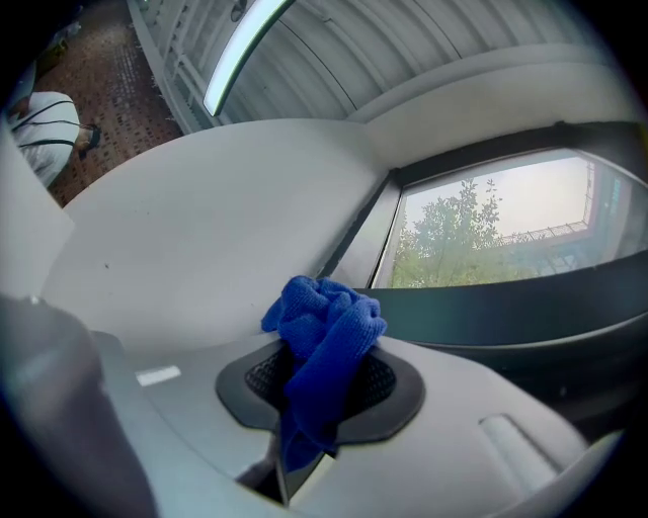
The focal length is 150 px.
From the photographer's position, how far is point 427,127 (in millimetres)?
489

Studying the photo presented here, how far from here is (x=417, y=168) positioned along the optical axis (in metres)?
0.624

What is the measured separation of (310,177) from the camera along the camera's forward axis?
279mm

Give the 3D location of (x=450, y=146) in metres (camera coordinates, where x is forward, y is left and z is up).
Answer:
(0.488, -0.575, 0.503)

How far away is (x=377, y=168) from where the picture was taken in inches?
22.53

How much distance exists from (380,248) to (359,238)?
9.0 cm

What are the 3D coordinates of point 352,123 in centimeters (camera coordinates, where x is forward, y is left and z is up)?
(50.0, -11.7, 53.6)

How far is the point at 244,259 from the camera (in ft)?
0.573

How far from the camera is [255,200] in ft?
0.638

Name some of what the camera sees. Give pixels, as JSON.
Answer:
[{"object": "cloth", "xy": [327, 325]}]

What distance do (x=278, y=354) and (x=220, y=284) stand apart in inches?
4.70

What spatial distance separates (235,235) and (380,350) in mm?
185

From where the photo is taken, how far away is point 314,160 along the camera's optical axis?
29.8 centimetres

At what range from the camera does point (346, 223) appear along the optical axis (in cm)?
33.9

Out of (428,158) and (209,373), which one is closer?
(209,373)

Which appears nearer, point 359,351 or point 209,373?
point 209,373

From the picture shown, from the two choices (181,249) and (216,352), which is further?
(181,249)

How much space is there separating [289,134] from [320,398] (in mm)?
381
